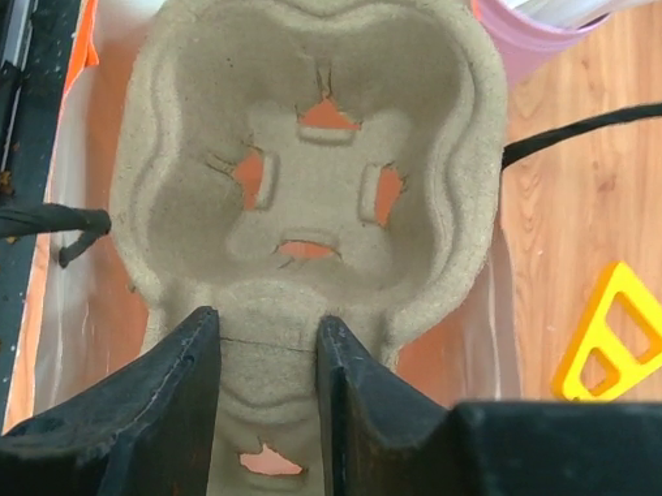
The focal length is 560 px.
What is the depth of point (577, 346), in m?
0.459
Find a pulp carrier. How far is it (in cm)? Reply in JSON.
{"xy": [304, 78], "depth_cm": 17.2}
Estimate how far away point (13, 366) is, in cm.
37.6
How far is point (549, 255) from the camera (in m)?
0.476
